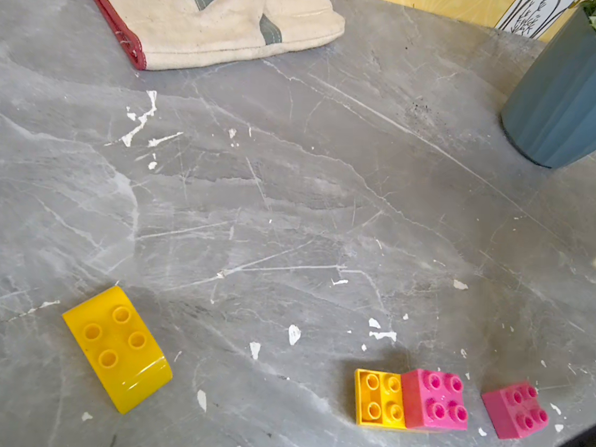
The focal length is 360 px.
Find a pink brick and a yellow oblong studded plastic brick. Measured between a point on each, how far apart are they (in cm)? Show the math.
Pink brick: at (432, 390), depth ~ 21.9 cm
Yellow oblong studded plastic brick: at (125, 356), depth ~ 19.1 cm
Gap in the image plane ~ 17.6 cm
Depth gap = 21.9 - 19.1 = 2.8 cm
Straight-line distance = sqrt(gap in the image plane**2 + depth gap**2) = sqrt(17.6**2 + 2.8**2) = 17.8 cm
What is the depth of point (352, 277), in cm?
28.4
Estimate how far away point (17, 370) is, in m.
0.189
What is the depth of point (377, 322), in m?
0.275
